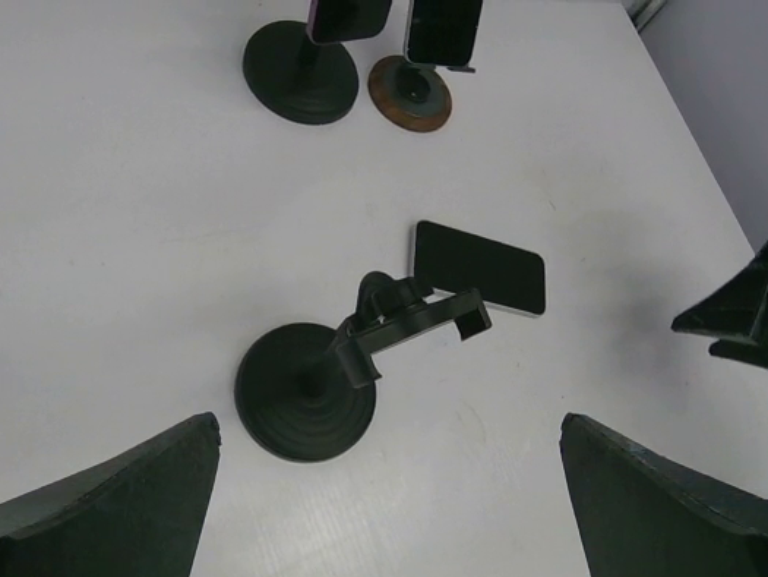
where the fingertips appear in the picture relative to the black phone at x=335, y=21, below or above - below
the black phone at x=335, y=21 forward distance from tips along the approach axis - 39.4 cm
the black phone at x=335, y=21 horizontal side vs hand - left
